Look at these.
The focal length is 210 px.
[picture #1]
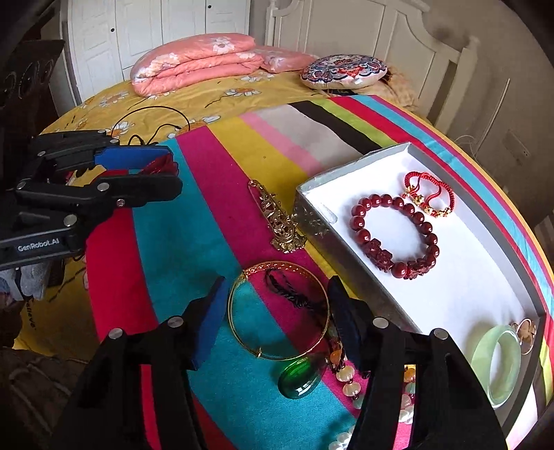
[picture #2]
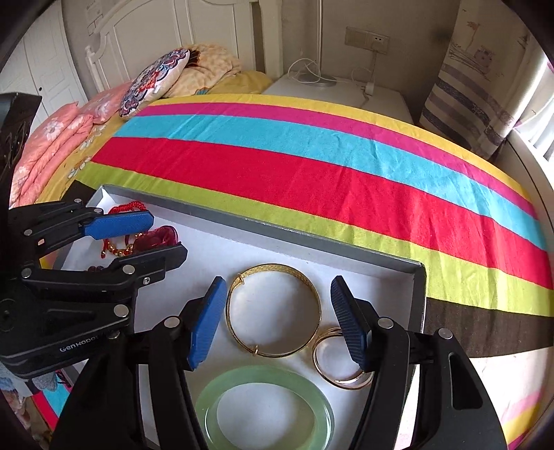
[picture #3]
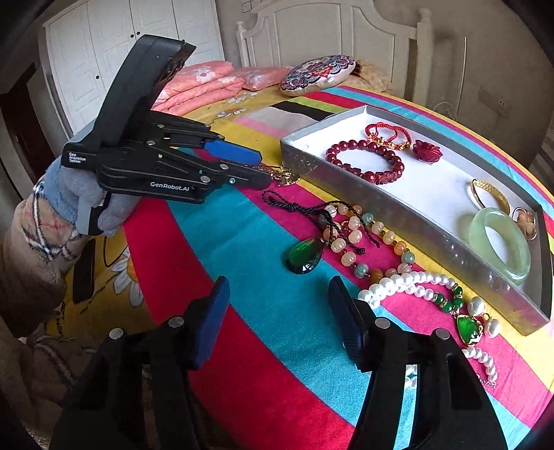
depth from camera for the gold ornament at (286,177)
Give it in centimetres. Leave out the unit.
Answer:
19.3
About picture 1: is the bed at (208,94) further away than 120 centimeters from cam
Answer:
no
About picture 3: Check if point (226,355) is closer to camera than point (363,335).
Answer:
no
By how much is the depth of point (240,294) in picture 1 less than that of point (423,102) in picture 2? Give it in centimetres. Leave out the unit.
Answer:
51.8
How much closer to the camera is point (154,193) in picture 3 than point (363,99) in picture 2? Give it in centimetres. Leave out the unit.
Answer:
46.2
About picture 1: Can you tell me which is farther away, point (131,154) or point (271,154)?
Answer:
point (271,154)
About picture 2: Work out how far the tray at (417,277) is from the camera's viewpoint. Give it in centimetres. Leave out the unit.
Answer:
10.7
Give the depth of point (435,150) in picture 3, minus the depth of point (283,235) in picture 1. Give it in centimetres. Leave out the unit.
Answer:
3.4
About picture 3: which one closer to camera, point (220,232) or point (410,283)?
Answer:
point (410,283)
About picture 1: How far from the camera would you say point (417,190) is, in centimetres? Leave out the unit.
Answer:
17.3
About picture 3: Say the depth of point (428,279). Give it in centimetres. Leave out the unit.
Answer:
11.2
